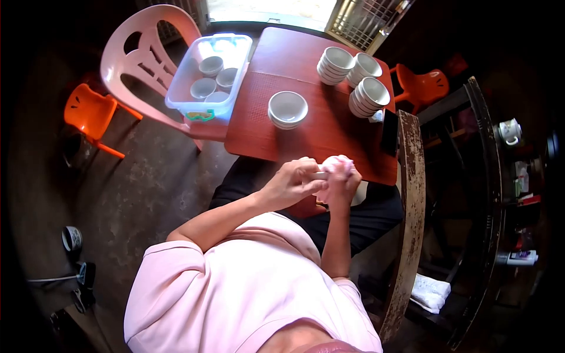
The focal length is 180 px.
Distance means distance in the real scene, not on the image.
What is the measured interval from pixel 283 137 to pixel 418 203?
23.87 inches

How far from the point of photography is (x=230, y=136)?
0.501 meters

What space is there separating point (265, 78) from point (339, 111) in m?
0.272

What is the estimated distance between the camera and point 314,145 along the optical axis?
0.530 metres

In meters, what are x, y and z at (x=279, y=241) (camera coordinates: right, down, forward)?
(-0.007, 0.146, 0.380)

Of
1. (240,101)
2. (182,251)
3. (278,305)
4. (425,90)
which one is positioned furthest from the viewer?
(425,90)

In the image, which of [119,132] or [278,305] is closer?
[278,305]

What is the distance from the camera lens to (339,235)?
34.9 cm

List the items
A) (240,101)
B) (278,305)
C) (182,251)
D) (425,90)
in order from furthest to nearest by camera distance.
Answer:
(425,90) > (240,101) > (182,251) > (278,305)

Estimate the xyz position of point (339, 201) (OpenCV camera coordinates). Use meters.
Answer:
(0.099, 0.046, 0.304)

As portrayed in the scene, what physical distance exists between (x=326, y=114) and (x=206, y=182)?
2.687ft

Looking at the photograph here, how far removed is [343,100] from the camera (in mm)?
569

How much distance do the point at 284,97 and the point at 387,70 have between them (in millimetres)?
556

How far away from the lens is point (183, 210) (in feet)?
3.191

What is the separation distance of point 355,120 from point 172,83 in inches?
24.53

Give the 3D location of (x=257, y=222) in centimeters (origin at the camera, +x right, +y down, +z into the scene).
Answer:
(-5.8, 10.6, 39.8)

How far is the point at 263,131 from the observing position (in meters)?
0.516

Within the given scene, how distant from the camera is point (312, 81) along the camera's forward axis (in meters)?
0.561

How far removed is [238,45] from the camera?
0.534 meters

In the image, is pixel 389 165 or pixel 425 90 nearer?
pixel 389 165

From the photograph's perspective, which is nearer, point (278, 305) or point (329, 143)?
point (278, 305)

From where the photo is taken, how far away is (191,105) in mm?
448

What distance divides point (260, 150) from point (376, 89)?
1.306ft
